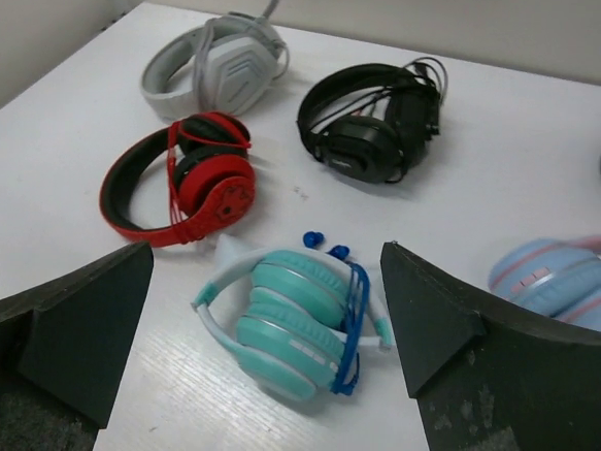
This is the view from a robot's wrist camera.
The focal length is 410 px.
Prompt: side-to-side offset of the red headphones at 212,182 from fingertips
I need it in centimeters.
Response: 6.2 left

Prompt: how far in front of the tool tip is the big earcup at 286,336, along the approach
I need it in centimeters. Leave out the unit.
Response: 3.3

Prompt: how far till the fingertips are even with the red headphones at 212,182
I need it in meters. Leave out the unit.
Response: 0.192

